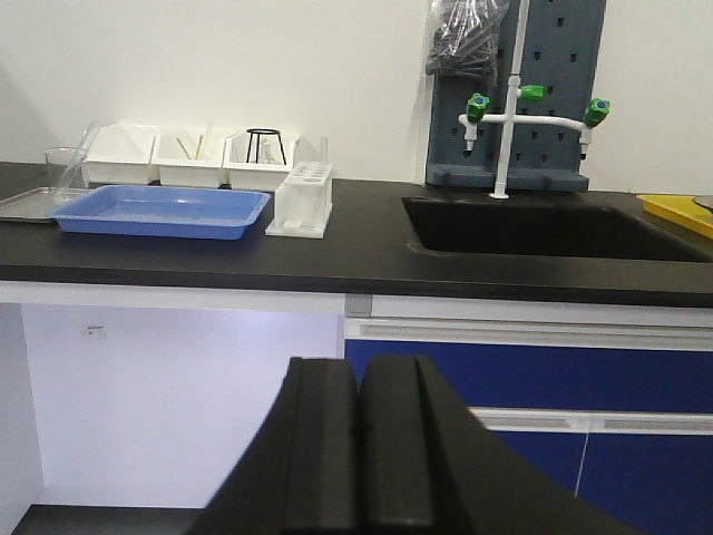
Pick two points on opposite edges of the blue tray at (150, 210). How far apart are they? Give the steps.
Real span: about 33.0 cm
Endpoints: (58, 206), (256, 216)
Span in pixels = sqrt((256 - 58)^2 + (216 - 206)^2) = 198 px
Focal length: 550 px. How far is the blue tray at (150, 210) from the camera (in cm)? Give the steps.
Depth = focal length * real span / span in pixels = 550 * 33.0 / 198 = 91.7 cm
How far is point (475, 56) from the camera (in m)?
1.308
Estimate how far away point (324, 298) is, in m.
0.789
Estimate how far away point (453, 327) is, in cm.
81.4
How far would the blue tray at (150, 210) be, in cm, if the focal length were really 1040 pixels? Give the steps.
Depth = focal length * real span / span in pixels = 1040 * 33.0 / 198 = 173.3 cm
